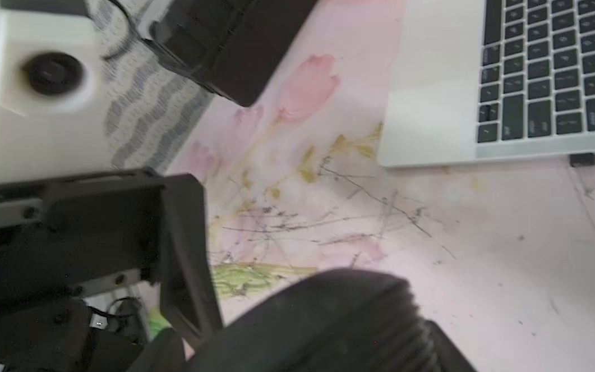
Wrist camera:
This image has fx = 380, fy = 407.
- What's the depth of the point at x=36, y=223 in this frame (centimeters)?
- 17.5 cm from the camera.
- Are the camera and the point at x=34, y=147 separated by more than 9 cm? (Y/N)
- Y.
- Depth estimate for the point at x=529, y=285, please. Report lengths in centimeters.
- That's 26.7 cm.
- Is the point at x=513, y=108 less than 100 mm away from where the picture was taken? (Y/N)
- N.
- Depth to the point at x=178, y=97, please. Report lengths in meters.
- The point at x=178, y=97 sits about 0.734 m away.
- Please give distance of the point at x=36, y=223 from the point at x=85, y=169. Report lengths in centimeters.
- About 3.0 cm apart.
